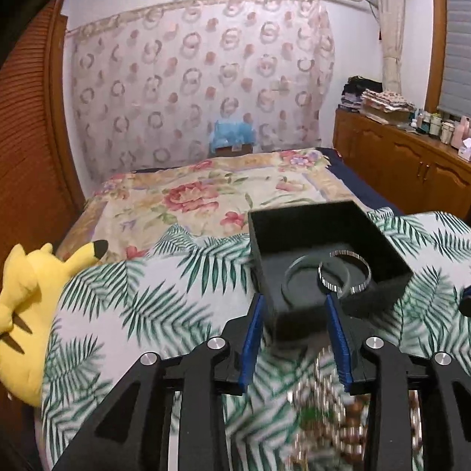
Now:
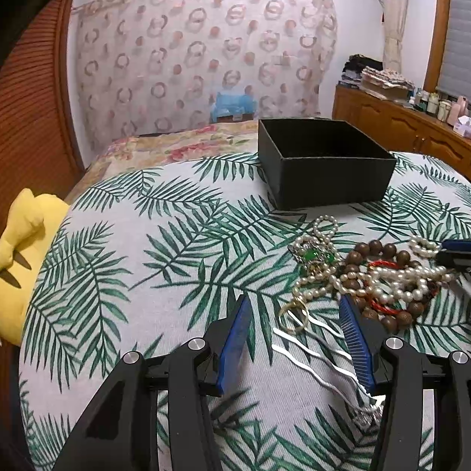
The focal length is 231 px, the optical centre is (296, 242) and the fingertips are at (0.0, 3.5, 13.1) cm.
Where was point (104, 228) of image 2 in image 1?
[95, 346]
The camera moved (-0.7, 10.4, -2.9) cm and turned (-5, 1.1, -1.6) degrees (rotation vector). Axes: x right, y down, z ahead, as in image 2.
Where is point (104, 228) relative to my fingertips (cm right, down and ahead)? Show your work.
In image 1: (95, 346)
Lens distortion: too large to triangulate
Estimated depth ≈ 18.5 cm
Right of the camera ≈ -20.8 cm
Down from the camera ≈ -1.5 cm
From the fingertips = (right, down, depth) - fingertips = (-20.8, -1.5, 18.5) - (0.0, 3.5, 13.1) = (-20.8, -5.0, 5.4) cm
Would the fingertips close on that exact spot? no
